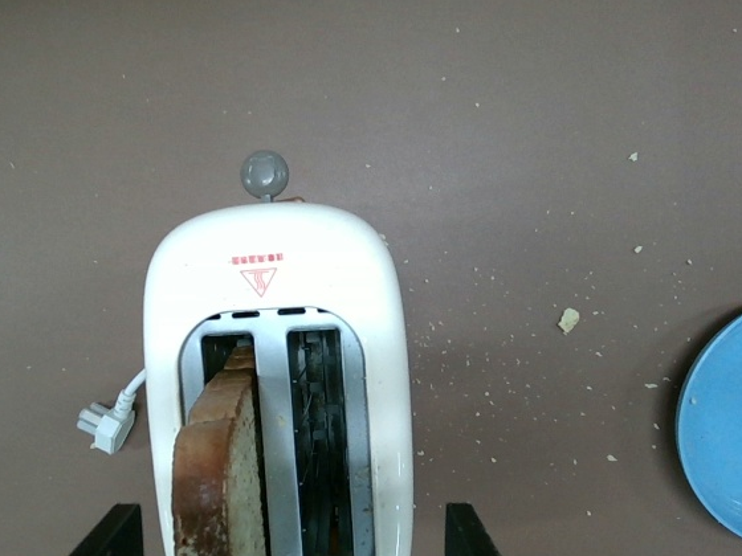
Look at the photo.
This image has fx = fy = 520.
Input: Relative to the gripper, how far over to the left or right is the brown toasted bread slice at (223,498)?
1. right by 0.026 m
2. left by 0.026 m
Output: 2
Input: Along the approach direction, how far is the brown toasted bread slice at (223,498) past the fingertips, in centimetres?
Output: 1.3 cm
